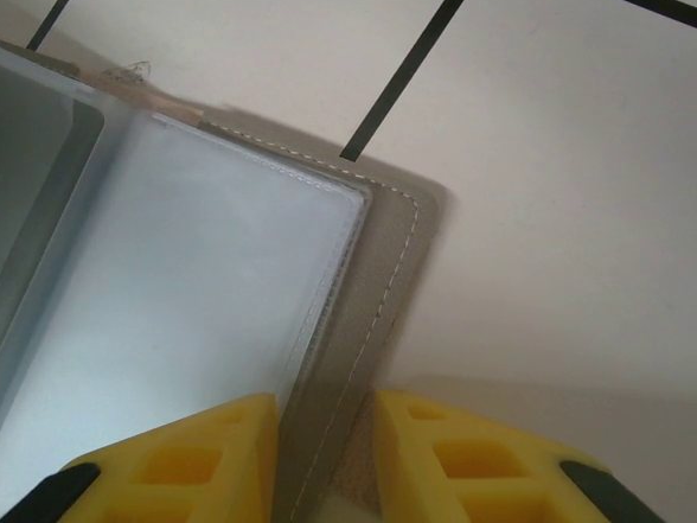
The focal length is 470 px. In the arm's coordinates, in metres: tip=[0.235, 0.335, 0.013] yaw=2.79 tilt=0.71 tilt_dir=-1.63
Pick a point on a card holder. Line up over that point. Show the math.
Card holder: at (395, 262)
Spot straight below the gripper: (327, 416)
Error right in the picture ≈ 0.015 m
Error up in the picture ≈ 0.030 m
Picture right, in the arm's axes = (cos(yaw), sin(yaw)) = (cos(2.79), sin(2.79)) = (-0.939, 0.344)
Picture up, in the arm's axes = (-sin(yaw), cos(yaw)) = (-0.344, -0.939)
Move = error right × picture right + error up × picture up = 0.015 × (-0.939, 0.344) + 0.030 × (-0.344, -0.939) = (-0.024, -0.023) m
Target = tip + move = (0.235, 0.335) + (-0.024, -0.023) = (0.211, 0.312) m
Length of the move = √((-0.024)² + (-0.023)²) = 0.033 m
Lined up to begin with (within 0.02 m)? 0.033 ≥ 0.02, so no
